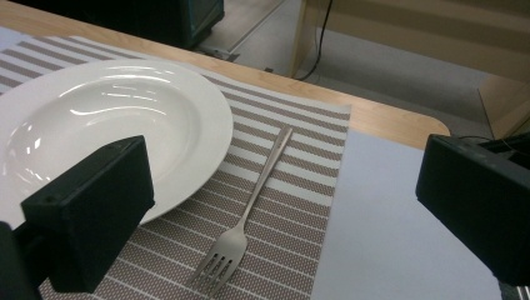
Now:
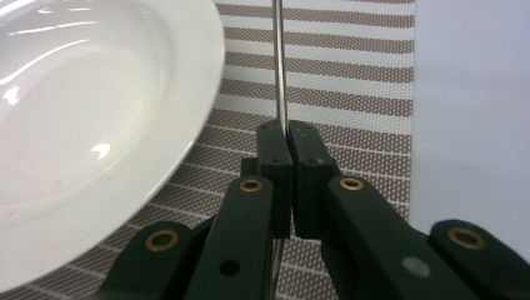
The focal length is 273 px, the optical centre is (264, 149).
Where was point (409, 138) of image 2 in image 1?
[329, 208]
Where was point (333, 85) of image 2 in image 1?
[292, 170]
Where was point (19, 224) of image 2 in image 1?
hidden
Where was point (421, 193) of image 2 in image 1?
[329, 240]
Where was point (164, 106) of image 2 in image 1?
[194, 160]
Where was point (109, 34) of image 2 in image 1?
[163, 109]
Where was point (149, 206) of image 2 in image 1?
[166, 217]
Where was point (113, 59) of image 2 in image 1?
[161, 124]
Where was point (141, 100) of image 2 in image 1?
[175, 153]
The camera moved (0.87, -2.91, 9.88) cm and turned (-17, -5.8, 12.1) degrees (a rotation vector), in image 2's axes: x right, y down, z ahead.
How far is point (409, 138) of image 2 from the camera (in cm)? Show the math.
Match in image 1: (329, 208)
Lens distortion: small
Without the rotation = (329, 208) rotated by (17, 5.8, -12.1) degrees = (361, 109)
Shift in x = 361 - 409 = -48 px
Pixels from centre = 361 - 264 = 97 px
Depth = (focal length * move right - pixels from centre * move ahead) / shift = (273 * 0.87 - 97 * 9.88) / (-48) = (237.51 - 958.36) / (-48) = -720.85 / (-48) = 15.0 cm
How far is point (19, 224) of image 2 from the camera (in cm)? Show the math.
Match in image 1: hidden, so can't triangulate
Depth ~ 12.1 cm
